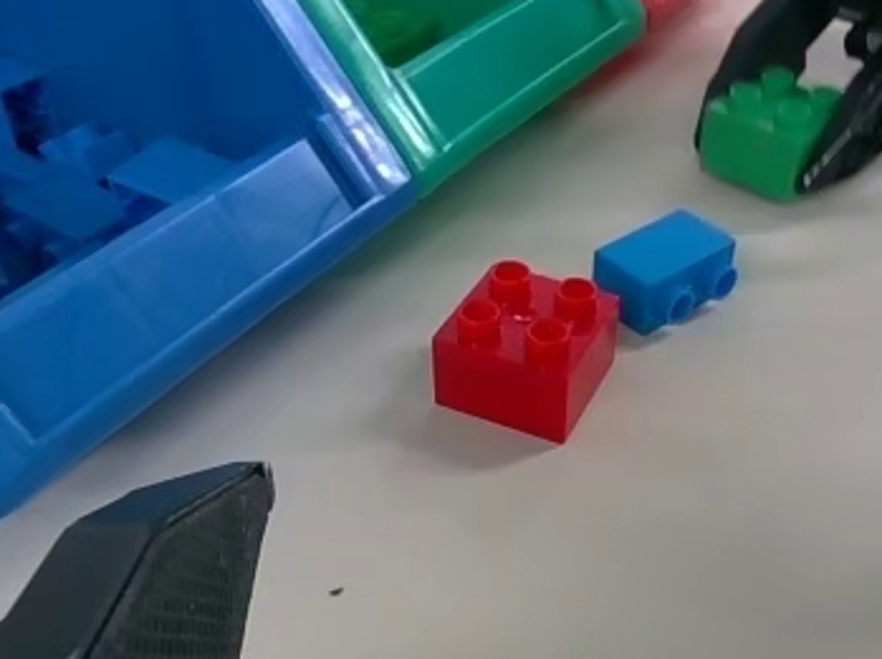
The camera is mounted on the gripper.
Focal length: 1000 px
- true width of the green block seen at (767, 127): 1.3 inches
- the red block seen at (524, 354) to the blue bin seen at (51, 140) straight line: 6.1 inches
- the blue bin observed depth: 10.6 inches
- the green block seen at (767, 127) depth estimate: 11.1 inches
